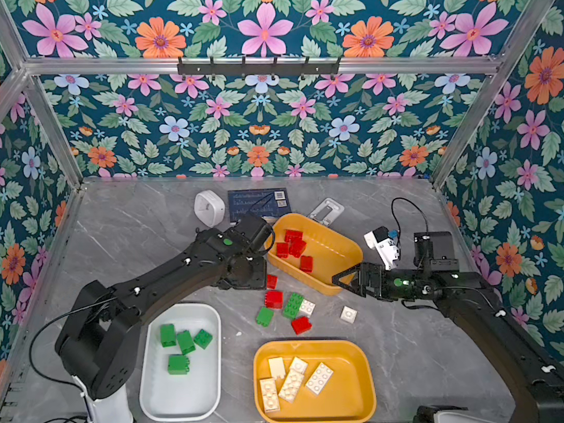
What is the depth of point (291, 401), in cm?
79.0
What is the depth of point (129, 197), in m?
1.19
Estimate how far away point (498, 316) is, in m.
0.53
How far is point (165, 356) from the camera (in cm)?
86.5
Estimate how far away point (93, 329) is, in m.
0.51
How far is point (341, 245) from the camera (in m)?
1.01
